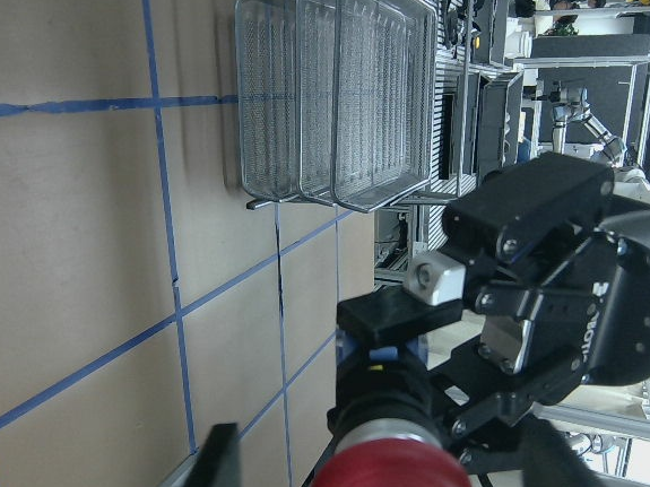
sensor-to-spot at [606, 337] distance: 23 cm
the spot at [152, 296]/the spot at [221, 380] closer to camera: The spot at [152, 296]
the spot at [634, 372] distance from lens: 22 cm
measured depth of the spot at [303, 214]: 90 cm
the spot at [447, 274] depth: 18 cm
the spot at [401, 183] z distance from camera: 80 cm
